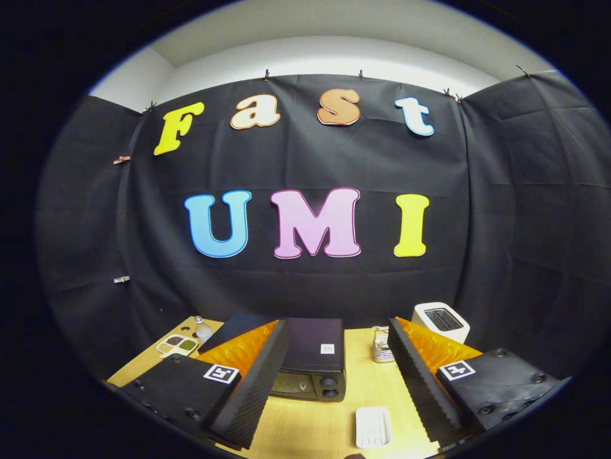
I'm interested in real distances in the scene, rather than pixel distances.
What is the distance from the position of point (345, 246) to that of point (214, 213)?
2.012 feet

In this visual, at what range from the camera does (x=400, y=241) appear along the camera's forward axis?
0.826 meters

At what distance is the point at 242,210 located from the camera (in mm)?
889

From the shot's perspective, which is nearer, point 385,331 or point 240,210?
point 385,331

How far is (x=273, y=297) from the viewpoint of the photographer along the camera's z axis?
889 mm

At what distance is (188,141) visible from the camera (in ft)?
2.931

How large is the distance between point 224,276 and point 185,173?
2.041ft

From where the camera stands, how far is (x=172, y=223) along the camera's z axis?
0.916 metres

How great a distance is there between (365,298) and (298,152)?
78.8 cm

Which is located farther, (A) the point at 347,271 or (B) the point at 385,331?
(A) the point at 347,271

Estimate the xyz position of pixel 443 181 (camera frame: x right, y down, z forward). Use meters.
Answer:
(0.636, -0.272, 0.803)

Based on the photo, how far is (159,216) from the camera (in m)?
0.899

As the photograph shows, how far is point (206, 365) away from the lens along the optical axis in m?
0.069

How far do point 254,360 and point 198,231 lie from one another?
959 mm

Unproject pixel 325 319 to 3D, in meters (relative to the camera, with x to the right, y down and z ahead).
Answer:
(0.047, 0.272, 0.505)

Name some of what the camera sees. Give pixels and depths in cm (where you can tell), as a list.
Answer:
- black toaster oven [311, 360]: 33.1 cm
- divided dish [177, 345]: 55.9 cm
- wooden table [361, 382]: 39.4 cm
- small clear bottle [202, 329]
- white box-shaped appliance [441, 320]: 42.8 cm
- small white ridged tray [373, 426]

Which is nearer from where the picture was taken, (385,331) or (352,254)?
(385,331)

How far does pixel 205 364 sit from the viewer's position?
69mm
